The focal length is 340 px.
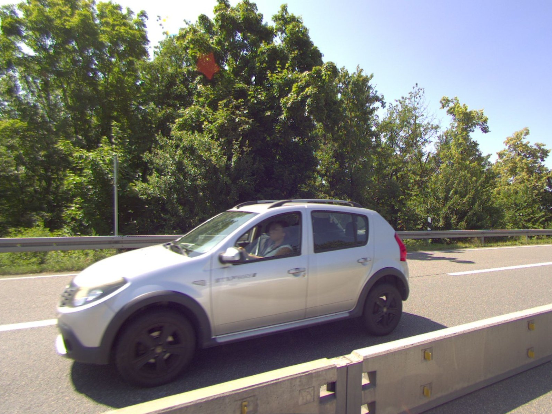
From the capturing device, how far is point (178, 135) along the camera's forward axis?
14.0 meters

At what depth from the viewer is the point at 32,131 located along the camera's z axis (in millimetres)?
17268

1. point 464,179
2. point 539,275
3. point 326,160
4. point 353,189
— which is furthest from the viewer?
point 326,160

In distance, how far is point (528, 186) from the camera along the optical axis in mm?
27510

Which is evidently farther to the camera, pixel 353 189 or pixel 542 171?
pixel 542 171

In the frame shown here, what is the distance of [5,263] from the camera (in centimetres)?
949

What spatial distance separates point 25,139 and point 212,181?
12.3 metres

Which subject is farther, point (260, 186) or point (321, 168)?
point (321, 168)

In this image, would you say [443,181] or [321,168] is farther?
[321,168]

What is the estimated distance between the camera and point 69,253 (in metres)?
10.5

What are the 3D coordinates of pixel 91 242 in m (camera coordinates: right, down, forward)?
(-4.60, 0.86, 8.79)

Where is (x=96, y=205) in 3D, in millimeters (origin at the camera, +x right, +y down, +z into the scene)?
(-6912, -59, 13572)

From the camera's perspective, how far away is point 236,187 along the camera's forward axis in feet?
45.2

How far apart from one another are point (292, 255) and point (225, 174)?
35.1 ft

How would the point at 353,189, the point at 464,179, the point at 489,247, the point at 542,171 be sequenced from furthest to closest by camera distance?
the point at 542,171 > the point at 464,179 > the point at 353,189 > the point at 489,247

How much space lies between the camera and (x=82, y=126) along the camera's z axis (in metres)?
18.5

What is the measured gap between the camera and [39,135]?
61.8 ft

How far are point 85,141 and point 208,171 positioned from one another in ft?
32.1

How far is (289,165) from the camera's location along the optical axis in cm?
1560

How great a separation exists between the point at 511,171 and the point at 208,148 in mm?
28264

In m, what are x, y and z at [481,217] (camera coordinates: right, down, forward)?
(12.74, 0.62, 20.32)

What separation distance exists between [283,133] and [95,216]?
802 centimetres

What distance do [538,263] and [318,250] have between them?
953 centimetres
